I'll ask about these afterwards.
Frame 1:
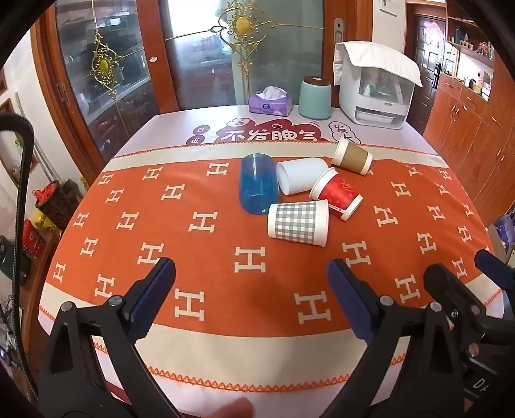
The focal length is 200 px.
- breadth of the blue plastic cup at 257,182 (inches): 3
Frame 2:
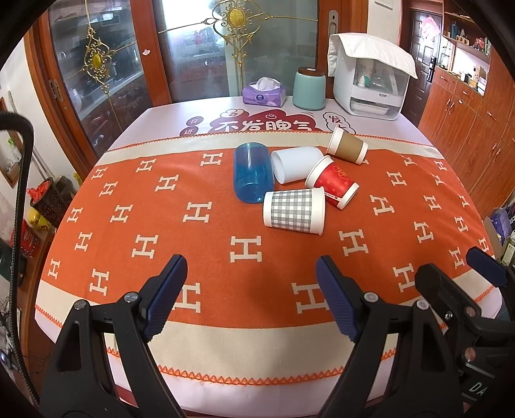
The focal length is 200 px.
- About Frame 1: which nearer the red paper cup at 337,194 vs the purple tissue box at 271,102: red paper cup
